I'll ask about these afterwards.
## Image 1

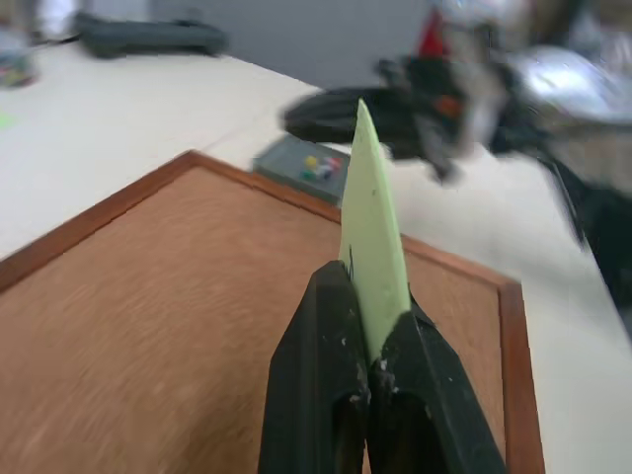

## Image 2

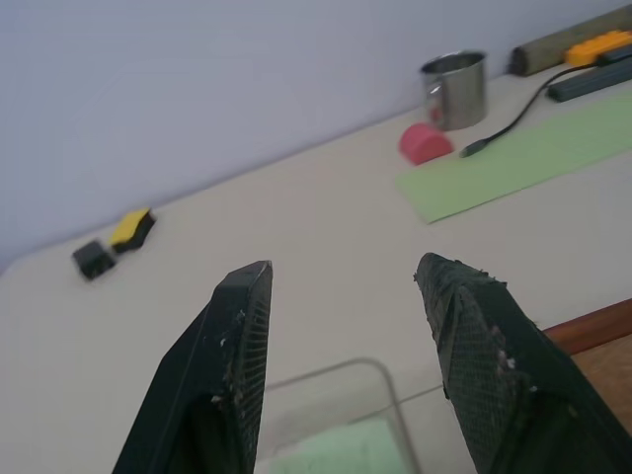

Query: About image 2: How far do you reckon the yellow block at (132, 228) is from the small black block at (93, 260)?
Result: ~7 cm.
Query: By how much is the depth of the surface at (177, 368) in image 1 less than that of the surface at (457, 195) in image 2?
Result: 19 cm.
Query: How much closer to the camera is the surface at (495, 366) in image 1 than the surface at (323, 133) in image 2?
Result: 37 cm.
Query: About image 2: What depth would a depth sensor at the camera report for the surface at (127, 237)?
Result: ~52 cm.
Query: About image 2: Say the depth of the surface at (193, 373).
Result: ~6 cm.
